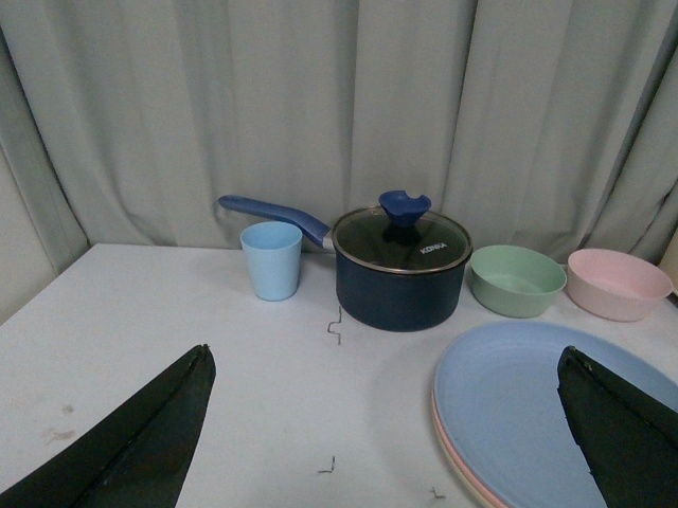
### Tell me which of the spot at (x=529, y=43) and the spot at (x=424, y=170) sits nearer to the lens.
the spot at (x=529, y=43)

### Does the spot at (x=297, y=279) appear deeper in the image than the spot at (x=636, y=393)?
yes

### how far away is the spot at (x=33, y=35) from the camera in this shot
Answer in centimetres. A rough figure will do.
48 centimetres

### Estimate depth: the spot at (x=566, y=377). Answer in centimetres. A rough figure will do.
10 centimetres

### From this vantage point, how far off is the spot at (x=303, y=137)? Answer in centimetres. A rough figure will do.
53 centimetres

